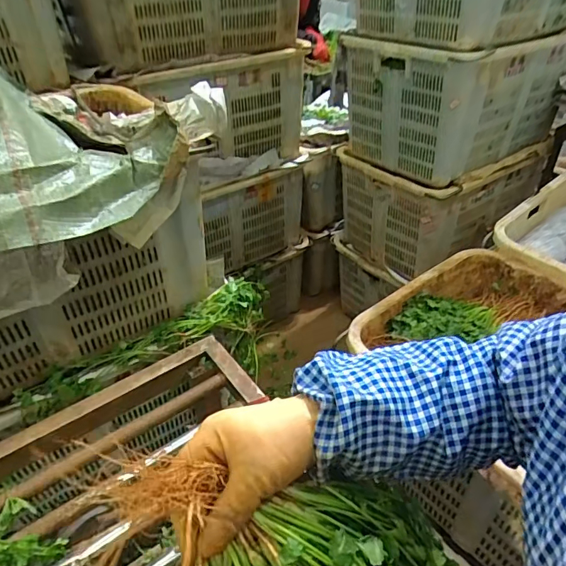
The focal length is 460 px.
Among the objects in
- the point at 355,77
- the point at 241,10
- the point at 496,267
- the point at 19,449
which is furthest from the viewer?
the point at 355,77

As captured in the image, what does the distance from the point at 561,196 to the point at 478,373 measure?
111.1 cm

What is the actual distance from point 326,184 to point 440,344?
154.0cm

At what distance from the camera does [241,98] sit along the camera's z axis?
1424mm

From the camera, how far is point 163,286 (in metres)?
0.87

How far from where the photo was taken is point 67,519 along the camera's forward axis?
20.28 inches

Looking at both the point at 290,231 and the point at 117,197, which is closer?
the point at 117,197

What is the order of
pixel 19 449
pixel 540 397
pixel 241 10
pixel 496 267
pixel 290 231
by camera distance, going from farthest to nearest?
pixel 290 231
pixel 241 10
pixel 496 267
pixel 19 449
pixel 540 397

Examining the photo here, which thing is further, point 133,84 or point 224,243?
point 224,243

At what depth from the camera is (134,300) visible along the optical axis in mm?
829

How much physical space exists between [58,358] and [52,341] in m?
0.04

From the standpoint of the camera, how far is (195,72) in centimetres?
129.3

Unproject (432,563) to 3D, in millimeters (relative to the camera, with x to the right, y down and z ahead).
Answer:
(118, 221, 350)

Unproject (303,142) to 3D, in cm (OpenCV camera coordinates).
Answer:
(8.0, -54.6, 181.0)

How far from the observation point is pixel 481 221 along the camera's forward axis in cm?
155.5

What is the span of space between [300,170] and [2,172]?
1.19 meters

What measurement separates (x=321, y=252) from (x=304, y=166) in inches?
17.79

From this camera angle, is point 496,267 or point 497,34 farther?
point 497,34

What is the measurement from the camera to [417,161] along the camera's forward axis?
1401 millimetres

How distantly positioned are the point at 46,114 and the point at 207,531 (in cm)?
76.5

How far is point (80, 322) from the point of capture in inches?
30.81

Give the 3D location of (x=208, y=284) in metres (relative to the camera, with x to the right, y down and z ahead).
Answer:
(-0.159, 0.004, 0.984)

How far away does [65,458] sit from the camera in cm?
57.1
